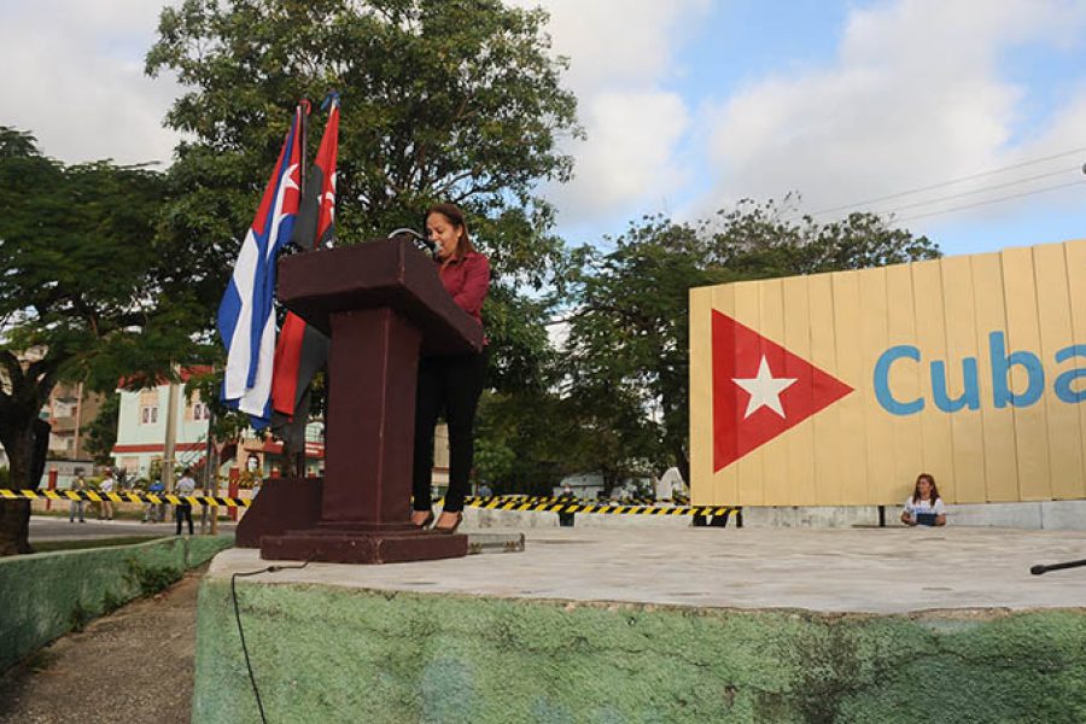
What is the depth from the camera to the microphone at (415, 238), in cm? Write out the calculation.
Opposite edges: (388, 233), (437, 255)
Physical size parallel to the image plane ≈ 20.8 cm
Apparent size = √((437 - 388)² + (255 - 233)²) = 54 px
Focal length ≈ 790 px
Distance from the camera = focal length · physical size / apparent size = 790 · 20.8 / 54 = 304.3 cm
